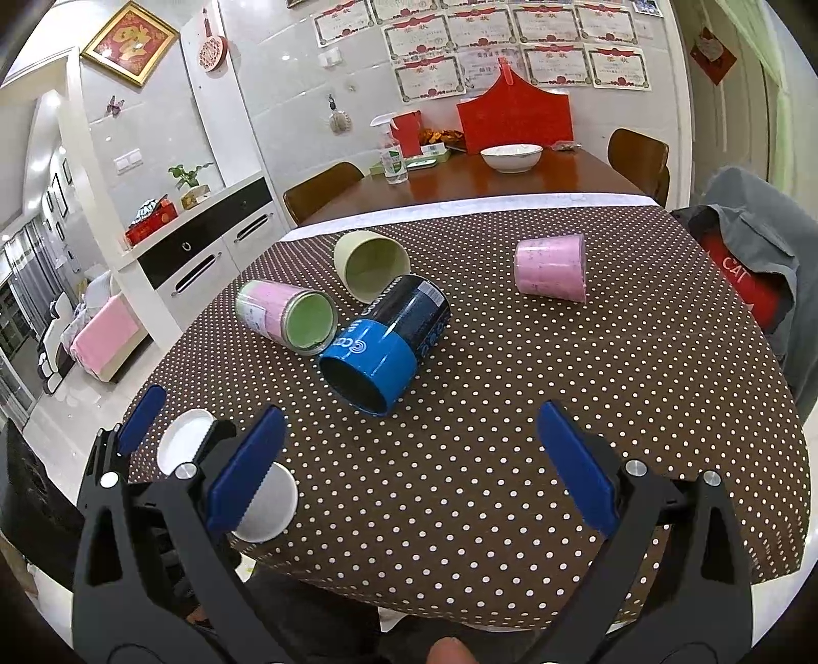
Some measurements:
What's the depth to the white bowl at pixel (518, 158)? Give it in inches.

In camera coordinates, the white bowl at pixel (518, 158) has a depth of 26.7 in.

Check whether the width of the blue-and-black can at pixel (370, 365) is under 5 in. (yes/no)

yes

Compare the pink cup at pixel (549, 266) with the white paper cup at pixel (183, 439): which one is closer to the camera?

For the pink cup at pixel (549, 266) versus the white paper cup at pixel (183, 439), closer to the camera is the white paper cup.

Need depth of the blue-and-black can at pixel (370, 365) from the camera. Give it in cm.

From the viewpoint of this photo, the blue-and-black can at pixel (370, 365) is 21.3 cm away.

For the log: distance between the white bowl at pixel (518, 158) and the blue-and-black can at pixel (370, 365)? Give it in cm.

The straight-line distance between the white bowl at pixel (518, 158) and the blue-and-black can at pixel (370, 365) is 69.3 cm.

